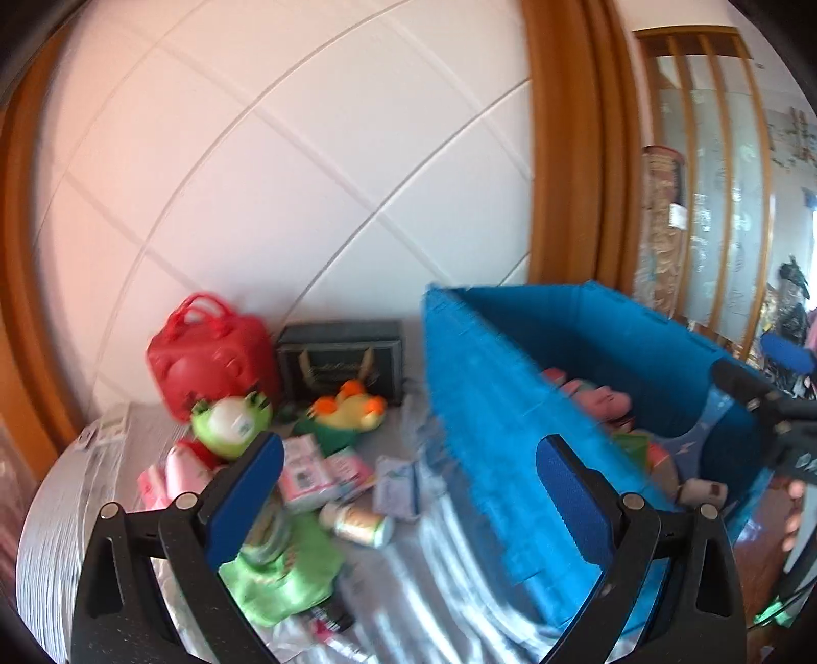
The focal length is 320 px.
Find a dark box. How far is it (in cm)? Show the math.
Position in the image: (342, 358)
Edges: (279, 363), (404, 362)
Size in pixels = sqrt((404 - 279)**2 + (363 - 362)**2) = 125 px
True size ~ 25.9 cm
Depth = focal length * true size / size in pixels = 320 * 25.9 / 125 = 66.3 cm
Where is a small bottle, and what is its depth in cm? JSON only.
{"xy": [358, 521], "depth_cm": 38.4}
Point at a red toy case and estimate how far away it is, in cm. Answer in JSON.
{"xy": [210, 353], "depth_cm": 50.2}
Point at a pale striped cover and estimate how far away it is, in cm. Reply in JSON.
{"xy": [439, 562], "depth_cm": 35.6}
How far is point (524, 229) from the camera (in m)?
0.81
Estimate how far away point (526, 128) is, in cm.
68.8
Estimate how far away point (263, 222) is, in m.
0.60
